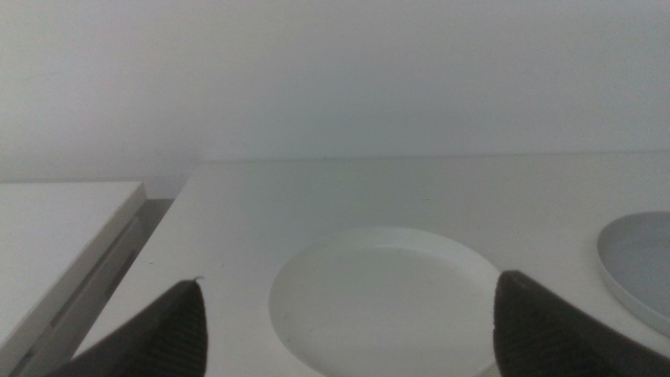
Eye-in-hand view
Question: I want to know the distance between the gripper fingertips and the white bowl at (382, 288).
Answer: It's 0.278 m.

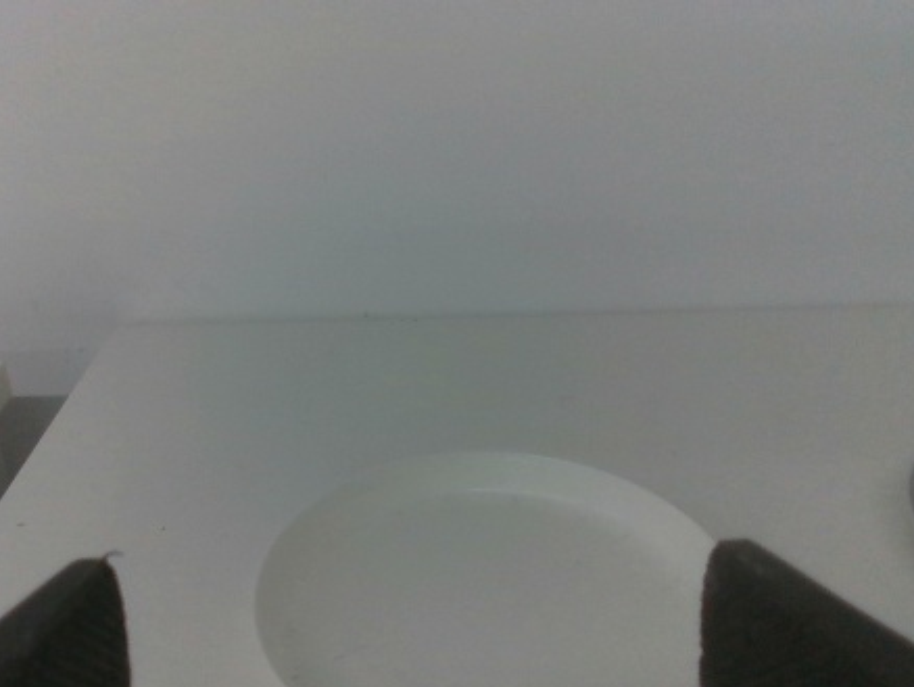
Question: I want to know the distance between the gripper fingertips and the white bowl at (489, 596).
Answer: It's 0.267 m.

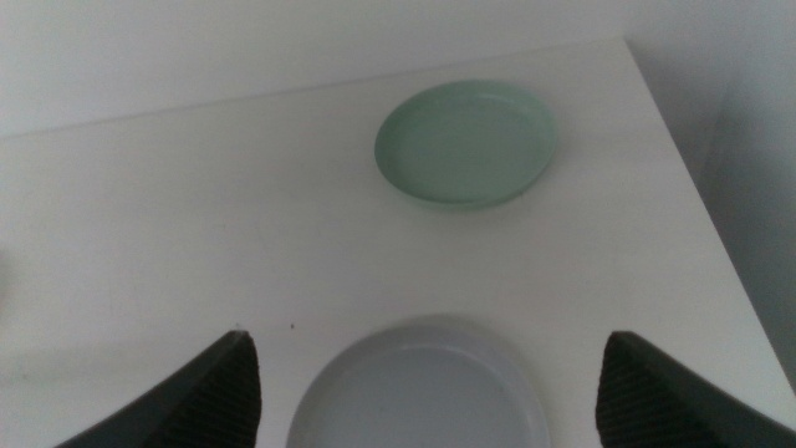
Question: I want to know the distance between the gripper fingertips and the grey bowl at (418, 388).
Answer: It's 0.313 m.

